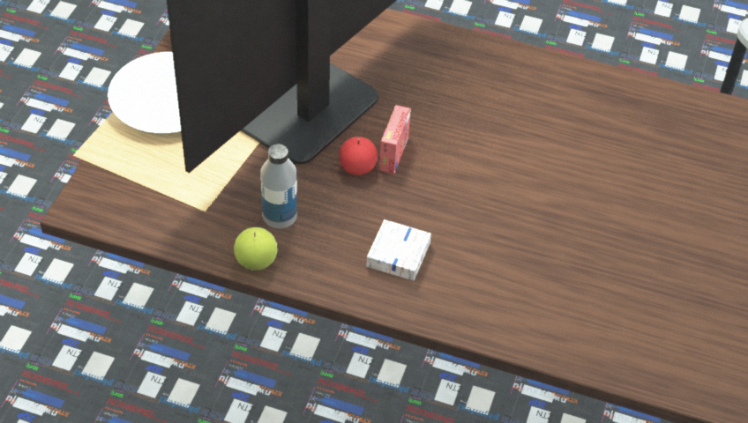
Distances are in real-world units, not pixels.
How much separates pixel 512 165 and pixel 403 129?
193mm

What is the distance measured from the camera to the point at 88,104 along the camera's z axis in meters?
3.41

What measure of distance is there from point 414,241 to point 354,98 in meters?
0.34

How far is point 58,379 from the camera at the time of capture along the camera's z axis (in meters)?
2.88

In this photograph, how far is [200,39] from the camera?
1916 mm

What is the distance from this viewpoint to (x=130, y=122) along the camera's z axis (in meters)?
2.23

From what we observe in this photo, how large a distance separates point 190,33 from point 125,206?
37.5 centimetres

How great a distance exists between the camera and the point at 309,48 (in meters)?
2.13

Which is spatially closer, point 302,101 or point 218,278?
point 218,278

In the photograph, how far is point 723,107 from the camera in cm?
232.8

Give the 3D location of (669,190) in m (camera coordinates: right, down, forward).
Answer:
(0.483, -0.034, 2.200)

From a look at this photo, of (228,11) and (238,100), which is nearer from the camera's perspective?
(228,11)

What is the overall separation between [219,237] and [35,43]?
5.434 ft

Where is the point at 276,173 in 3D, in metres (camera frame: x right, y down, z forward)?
(-0.147, -0.058, 2.033)

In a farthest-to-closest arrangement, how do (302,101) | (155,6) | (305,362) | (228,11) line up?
(155,6) > (305,362) > (302,101) > (228,11)

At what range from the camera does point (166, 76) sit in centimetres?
232.5

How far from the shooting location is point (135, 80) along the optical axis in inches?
90.85
